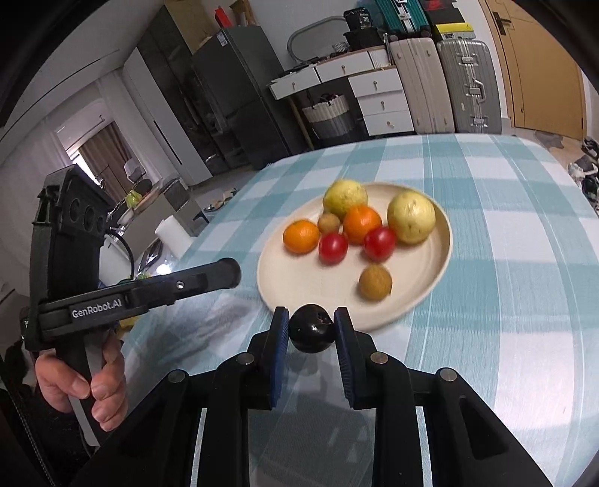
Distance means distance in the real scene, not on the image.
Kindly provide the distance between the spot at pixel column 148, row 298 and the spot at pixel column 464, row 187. 342 millimeters
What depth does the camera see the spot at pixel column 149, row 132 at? 2333 millimeters
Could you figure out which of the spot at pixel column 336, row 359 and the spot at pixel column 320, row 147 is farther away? The spot at pixel column 320, row 147
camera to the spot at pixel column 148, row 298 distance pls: 108 millimeters
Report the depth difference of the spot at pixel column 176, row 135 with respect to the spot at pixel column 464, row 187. 2030 millimeters
